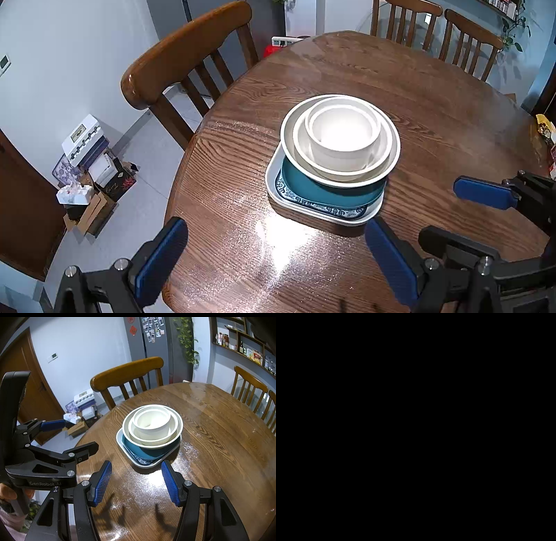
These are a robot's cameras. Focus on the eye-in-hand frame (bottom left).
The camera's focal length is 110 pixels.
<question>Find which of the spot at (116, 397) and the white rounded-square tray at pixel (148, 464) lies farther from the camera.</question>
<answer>The spot at (116, 397).</answer>
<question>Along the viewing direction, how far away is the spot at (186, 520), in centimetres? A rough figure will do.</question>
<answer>4 centimetres.</answer>
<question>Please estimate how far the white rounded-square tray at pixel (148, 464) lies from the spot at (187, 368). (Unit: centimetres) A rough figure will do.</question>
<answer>143 centimetres.</answer>
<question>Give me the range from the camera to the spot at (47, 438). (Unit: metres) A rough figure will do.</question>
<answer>1.54 metres.</answer>
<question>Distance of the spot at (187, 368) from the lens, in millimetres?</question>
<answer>1087 millimetres.</answer>
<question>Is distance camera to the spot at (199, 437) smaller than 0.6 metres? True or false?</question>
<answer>True.</answer>
